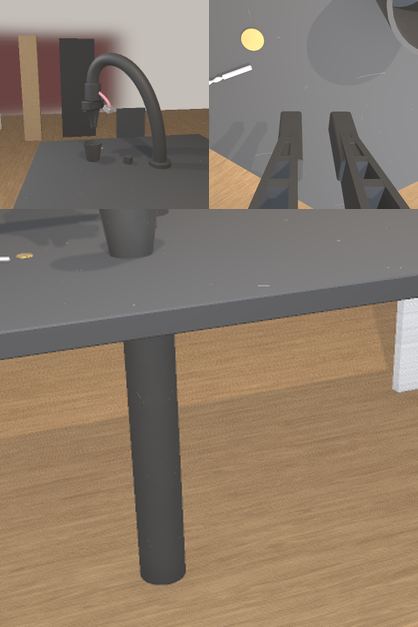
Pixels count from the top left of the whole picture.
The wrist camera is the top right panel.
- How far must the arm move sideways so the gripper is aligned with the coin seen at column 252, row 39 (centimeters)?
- 5 centimeters to the left or so.
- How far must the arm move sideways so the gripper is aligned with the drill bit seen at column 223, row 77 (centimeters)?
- 9 centimeters to the left or so.
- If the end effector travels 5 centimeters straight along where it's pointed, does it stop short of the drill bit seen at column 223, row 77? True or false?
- True.
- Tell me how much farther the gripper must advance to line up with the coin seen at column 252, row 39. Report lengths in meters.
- Approx. 0.12 meters.
